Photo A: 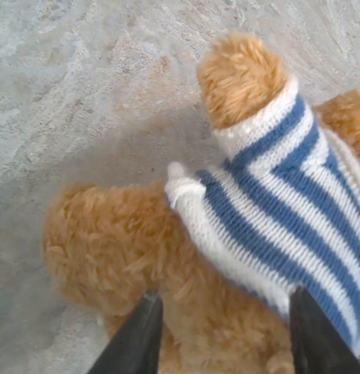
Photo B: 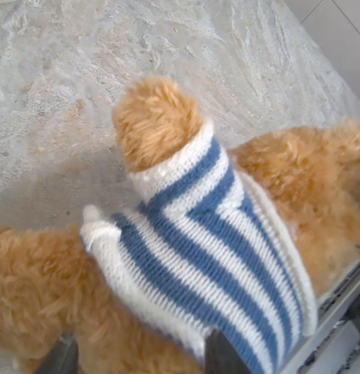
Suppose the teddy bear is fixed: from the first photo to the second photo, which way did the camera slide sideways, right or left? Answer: Right.
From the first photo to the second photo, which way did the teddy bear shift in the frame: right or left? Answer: Left.
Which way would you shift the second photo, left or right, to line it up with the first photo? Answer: Right.
